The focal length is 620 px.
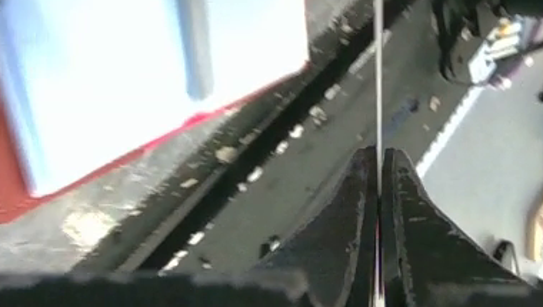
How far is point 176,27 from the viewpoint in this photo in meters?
0.24

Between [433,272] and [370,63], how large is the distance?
0.30 m

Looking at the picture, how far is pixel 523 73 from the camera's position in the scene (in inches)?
21.96

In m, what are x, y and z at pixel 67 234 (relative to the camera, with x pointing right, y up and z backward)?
(-0.072, -0.028, -0.247)

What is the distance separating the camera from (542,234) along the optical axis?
712mm

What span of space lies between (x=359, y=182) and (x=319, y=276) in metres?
0.04

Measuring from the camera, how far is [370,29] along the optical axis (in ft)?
1.20

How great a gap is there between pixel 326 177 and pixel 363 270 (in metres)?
0.28

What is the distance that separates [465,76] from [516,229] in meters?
0.27

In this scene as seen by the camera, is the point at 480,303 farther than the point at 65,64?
No

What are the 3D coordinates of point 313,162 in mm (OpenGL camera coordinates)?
(24, -4, -347)

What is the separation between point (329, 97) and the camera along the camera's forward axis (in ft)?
1.12

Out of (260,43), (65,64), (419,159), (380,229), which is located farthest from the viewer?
(419,159)

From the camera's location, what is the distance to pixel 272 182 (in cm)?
32.4

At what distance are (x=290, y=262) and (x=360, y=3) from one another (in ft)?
0.95

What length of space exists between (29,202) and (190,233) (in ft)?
0.28

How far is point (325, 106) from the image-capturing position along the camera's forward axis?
34.1cm

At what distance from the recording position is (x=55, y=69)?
213 millimetres

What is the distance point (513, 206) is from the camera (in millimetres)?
627

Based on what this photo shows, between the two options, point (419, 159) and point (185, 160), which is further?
point (419, 159)

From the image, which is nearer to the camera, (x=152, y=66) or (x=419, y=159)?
(x=152, y=66)

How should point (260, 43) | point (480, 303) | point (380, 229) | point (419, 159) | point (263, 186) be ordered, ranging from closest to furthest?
1. point (480, 303)
2. point (380, 229)
3. point (260, 43)
4. point (263, 186)
5. point (419, 159)

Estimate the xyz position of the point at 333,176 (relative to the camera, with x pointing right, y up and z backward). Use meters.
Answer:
(0.037, -0.013, -0.366)
